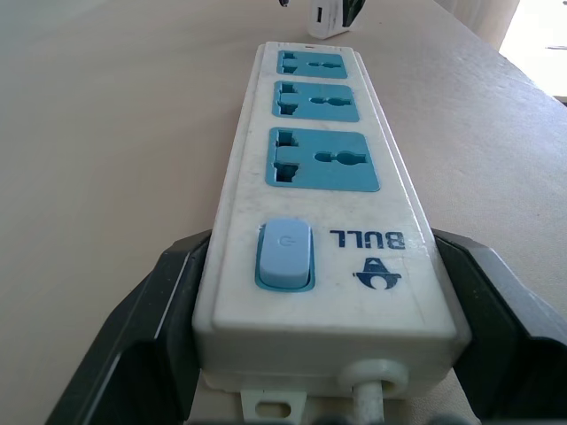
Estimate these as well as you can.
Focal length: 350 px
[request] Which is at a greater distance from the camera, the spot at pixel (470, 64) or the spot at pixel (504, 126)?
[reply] The spot at pixel (470, 64).
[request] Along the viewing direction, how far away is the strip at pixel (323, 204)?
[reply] 92 millimetres.
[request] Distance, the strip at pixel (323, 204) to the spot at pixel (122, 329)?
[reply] 55 millimetres.
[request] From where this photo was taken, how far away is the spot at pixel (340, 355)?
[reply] 71 millimetres.
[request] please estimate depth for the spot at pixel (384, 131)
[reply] 124 millimetres.
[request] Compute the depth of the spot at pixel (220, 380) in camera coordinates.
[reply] 80 millimetres.
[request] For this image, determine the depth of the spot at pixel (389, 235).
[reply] 85 millimetres.
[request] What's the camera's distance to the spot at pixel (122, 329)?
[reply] 61 millimetres.
